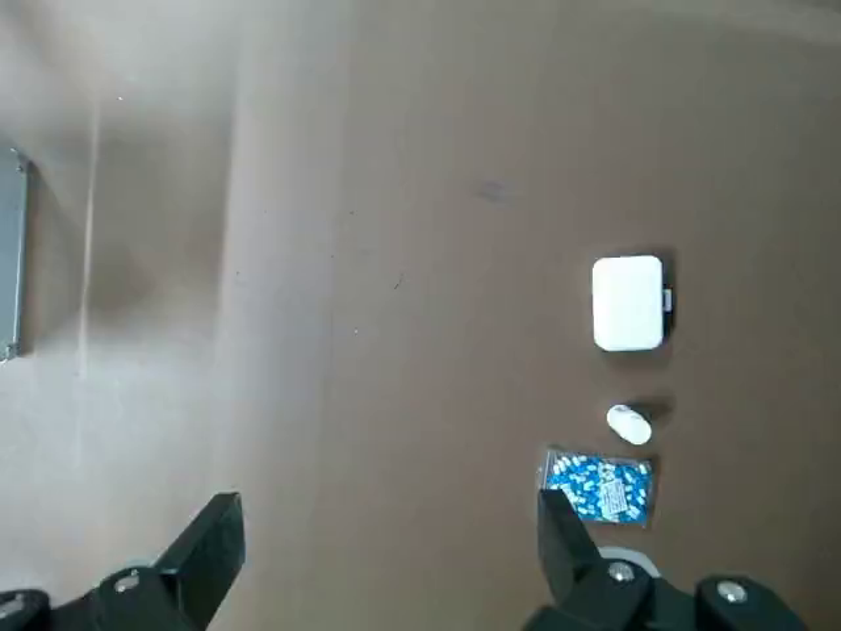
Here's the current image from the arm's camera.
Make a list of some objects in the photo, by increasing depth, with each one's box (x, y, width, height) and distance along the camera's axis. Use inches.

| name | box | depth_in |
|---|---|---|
| white plastic box | [593, 255, 77, 97] | 23.1 |
| white oval object | [607, 405, 45, 41] | 23.2 |
| gray metal plate | [0, 143, 29, 219] | 23.6 |
| blue and white packet | [541, 450, 113, 76] | 24.8 |

